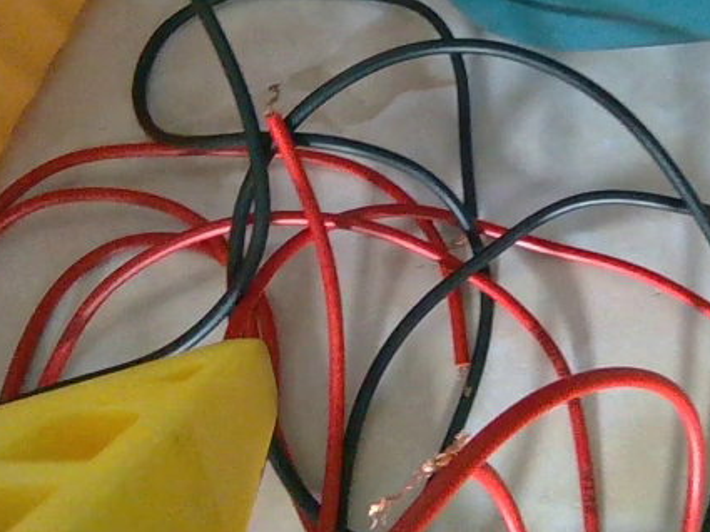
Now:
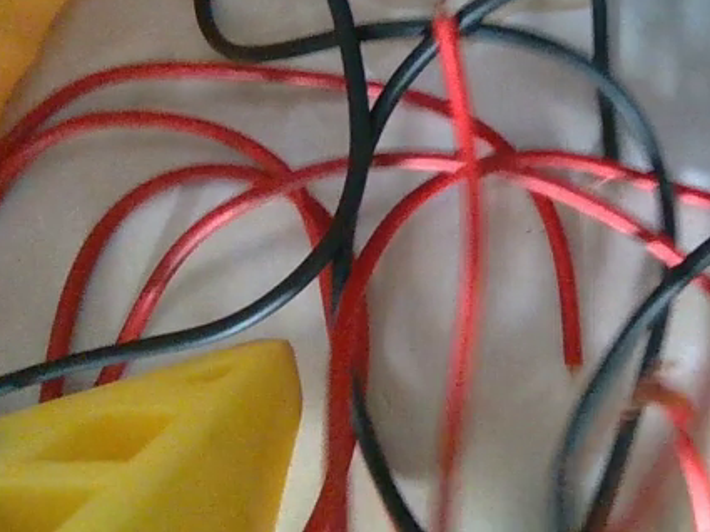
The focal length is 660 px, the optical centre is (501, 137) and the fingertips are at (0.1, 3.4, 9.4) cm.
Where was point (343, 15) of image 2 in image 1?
[245, 106]
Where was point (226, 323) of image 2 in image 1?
[164, 351]
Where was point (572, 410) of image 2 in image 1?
[451, 412]
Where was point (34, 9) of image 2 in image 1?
[3, 108]
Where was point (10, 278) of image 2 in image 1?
out of view
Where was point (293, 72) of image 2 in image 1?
[209, 152]
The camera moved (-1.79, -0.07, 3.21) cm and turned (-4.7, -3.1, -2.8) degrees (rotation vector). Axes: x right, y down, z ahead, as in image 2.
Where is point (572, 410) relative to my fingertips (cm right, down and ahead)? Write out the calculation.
In image 1: (451, 412)
Lens distortion: small
Without the rotation = (451, 412) rotated by (4.7, 3.1, 2.8) degrees = (476, 348)
Disparity in x = 476 - 572 = -96 px
Pixels from centre = 476 - 501 = -25 px
Depth = (focal length × move right - pixels from centre × move ahead) / disparity = (660 × (-1.79) - (-25) × 3.21) / (-96) = (-1181.4 - (-80.25)) / (-96) = -1101.15 / (-96) = 11.5 cm
Right of the camera = (x - centre x) × depth / focal length = (572 - 501) × 11.5 / 660 = 1.2 cm
Down from the camera = (y - centre y) × depth / focal length = (410 - 137) × 11.5 / 660 = 4.8 cm
Offset = (right, down, depth) - fingertips = (1.2, 4.8, 11.5) - (0.1, 3.4, 9.4) = (1.1, 1.4, 2.1) cm
Between the fingers? no
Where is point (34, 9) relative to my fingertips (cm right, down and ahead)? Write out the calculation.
In image 1: (3, 108)
Lens distortion: small
Without the rotation = (3, 108) rotated by (4.7, 3.1, 2.8) degrees = (56, 33)
Disparity in y = 33 - 9 = 24 px
Pixels from centre = 33 - 137 = -104 px
Depth = (focal length × move down - pixels from centre × move ahead) / disparity = (660 × (-0.07) - (-104) × 3.21) / 24 = (-46.2 - (-333.84)) / 24 = 287.64 / 24 = 12.0 cm
Right of the camera = (x - centre x) × depth / focal length = (34 - 501) × 12.0 / 660 = -8.5 cm
Down from the camera = (y - centre y) × depth / focal length = (9 - 137) × 12.0 / 660 = -2.3 cm
Offset = (right, down, depth) - fingertips = (-8.5, -2.3, 12.0) - (0.1, 3.4, 9.4) = (-8.6, -5.7, 2.6) cm
Between the fingers? no
